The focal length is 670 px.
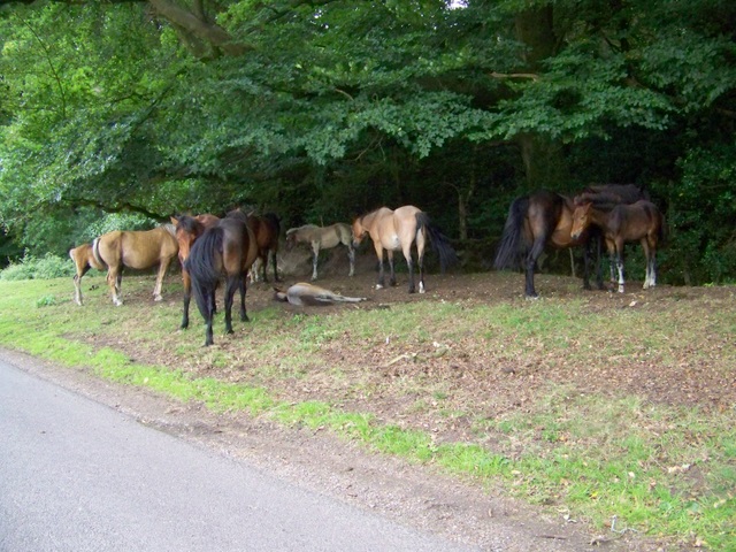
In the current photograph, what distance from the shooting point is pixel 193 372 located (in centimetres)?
924

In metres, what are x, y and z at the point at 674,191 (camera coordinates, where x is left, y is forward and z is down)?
(-6.55, 14.38, -1.81)

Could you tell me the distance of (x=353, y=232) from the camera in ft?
54.8

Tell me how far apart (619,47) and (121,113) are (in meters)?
10.3

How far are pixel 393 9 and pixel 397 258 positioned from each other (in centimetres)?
676

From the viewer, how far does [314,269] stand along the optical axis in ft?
57.7

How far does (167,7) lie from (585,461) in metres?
13.8

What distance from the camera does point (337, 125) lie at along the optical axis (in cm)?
1110

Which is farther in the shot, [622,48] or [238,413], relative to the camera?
[622,48]

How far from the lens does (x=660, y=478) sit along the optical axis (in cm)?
492

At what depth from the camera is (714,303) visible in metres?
9.51

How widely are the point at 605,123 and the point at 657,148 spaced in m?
1.95

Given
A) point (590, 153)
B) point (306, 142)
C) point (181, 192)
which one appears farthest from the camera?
point (181, 192)

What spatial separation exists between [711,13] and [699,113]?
313cm

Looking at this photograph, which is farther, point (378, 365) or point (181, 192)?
point (181, 192)

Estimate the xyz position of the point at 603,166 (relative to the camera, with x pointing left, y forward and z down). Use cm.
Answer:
(-557, 1595, -260)

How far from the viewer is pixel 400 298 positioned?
13.0 metres

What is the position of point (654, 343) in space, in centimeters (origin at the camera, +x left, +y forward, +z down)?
(-335, 786, 79)

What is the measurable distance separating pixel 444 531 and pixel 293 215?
16988 millimetres

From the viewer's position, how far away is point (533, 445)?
18.6ft

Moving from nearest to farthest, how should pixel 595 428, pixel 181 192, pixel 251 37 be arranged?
pixel 595 428 → pixel 251 37 → pixel 181 192

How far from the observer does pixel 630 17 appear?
43.8 ft

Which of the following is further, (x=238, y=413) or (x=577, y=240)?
(x=577, y=240)
